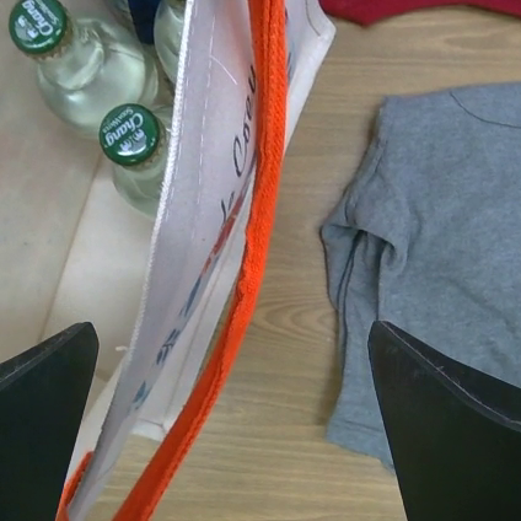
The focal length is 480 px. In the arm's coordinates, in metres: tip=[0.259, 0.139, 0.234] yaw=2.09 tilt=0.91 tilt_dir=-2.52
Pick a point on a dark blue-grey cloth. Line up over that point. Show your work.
Dark blue-grey cloth: at (482, 231)
Spot straight below the gripper: (277, 305)
Gap right in the image ≈ 0.140 m
Gap up in the image ≈ 0.050 m
Image right, in the arm's axes = (cos(yaw), sin(yaw)) = (cos(2.09), sin(2.09)) = (-0.496, 0.868)
Image up, in the arm's axes = (-sin(yaw), cos(yaw)) = (-0.868, -0.496)
Move = gap right × image right + gap up × image up = 0.140 × (-0.496, 0.868) + 0.050 × (-0.868, -0.496) = (-0.113, 0.097) m
Target = tip + move = (0.259, 0.139) + (-0.113, 0.097) = (0.146, 0.236) m
Distance to move = √((-0.113)² + 0.097²) = 0.149 m
Already lined up (within 0.02 m)? 0.149 ≥ 0.02, so no
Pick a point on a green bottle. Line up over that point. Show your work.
Green bottle: at (135, 132)
Spot straight below the gripper: (277, 305)
Gap right in the image ≈ -0.048 m
Gap up in the image ≈ 0.081 m
Image right, in the arm's axes = (cos(yaw), sin(yaw)) = (cos(2.09), sin(2.09)) = (-0.496, 0.868)
Image up, in the arm's axes = (-sin(yaw), cos(yaw)) = (-0.868, -0.496)
Move = gap right × image right + gap up × image up = -0.048 × (-0.496, 0.868) + 0.081 × (-0.868, -0.496) = (-0.046, -0.082) m
Target = tip + move = (0.259, 0.139) + (-0.046, -0.082) = (0.213, 0.057) m
Distance to move = √((-0.046)² + (-0.082)²) = 0.094 m
Already lined up (within 0.02 m)? 0.094 ≥ 0.02, so no
